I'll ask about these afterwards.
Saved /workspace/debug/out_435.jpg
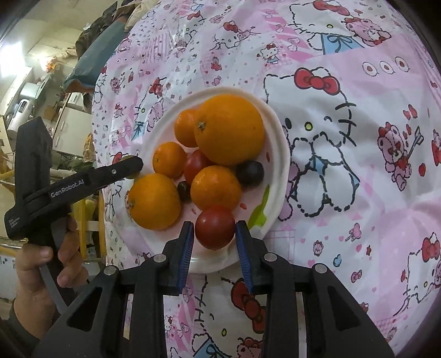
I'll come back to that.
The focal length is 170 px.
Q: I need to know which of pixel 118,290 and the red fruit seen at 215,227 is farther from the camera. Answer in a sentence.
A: The red fruit seen at 215,227 is further away.
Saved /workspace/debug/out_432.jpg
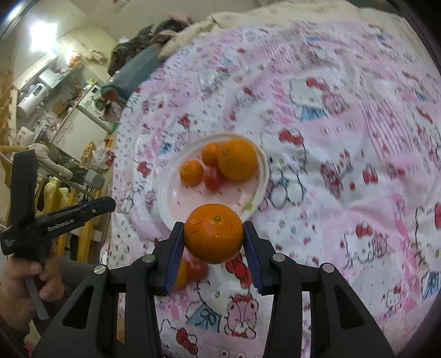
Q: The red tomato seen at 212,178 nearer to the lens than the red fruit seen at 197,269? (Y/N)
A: N
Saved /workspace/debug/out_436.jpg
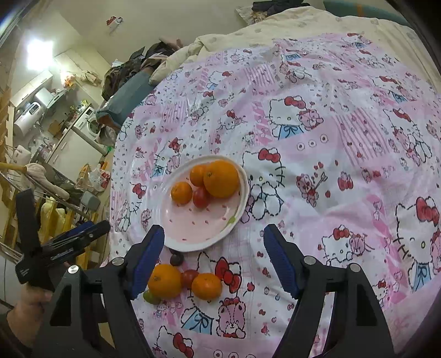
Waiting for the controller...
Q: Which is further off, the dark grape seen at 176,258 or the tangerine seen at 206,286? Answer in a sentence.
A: The more distant is the dark grape.
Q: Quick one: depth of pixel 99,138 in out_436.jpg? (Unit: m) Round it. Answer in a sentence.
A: The camera is 0.78m from pixel 99,138 in out_436.jpg.
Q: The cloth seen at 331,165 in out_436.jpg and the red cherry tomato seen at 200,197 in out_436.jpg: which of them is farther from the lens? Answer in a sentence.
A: The more distant is the red cherry tomato.
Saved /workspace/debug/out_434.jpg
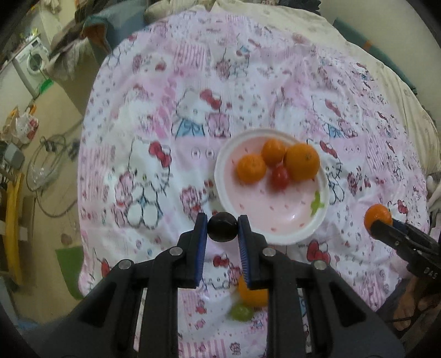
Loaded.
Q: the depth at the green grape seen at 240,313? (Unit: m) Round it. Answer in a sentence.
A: It's 0.17m away.
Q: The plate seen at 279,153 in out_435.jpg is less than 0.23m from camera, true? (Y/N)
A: Y
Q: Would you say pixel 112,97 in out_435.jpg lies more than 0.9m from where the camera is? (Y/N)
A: N
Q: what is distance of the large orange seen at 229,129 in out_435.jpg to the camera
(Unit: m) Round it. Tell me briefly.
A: 0.12m, roughly.
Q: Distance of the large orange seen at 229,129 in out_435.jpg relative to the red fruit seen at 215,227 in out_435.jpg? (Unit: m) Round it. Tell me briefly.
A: Somewhere around 0.07m.
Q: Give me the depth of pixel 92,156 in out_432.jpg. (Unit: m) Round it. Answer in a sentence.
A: It's about 1.68m away.
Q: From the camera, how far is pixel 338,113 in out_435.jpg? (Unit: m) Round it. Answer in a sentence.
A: It's roughly 0.10m from the lens.
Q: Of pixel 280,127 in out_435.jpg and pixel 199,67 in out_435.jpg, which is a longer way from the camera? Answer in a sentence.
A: Pixel 199,67 in out_435.jpg is the more distant one.
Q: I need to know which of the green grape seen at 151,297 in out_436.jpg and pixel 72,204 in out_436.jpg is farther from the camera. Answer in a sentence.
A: I'd go with pixel 72,204 in out_436.jpg.
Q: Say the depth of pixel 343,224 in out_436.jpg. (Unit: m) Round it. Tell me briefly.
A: Somewhere near 0.18m.
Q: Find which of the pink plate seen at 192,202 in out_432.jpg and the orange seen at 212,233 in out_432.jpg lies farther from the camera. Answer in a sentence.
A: My answer is the pink plate.
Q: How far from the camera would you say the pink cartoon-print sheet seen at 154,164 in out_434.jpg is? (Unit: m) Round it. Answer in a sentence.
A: It's roughly 0.23m from the lens.
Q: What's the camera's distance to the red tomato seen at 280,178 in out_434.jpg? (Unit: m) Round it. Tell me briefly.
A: Estimated at 0.26m.
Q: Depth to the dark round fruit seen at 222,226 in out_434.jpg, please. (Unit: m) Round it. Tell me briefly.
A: Around 0.12m.
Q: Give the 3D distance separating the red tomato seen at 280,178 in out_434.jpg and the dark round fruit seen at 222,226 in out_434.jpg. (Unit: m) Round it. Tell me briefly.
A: Roughly 0.17m in a straight line.
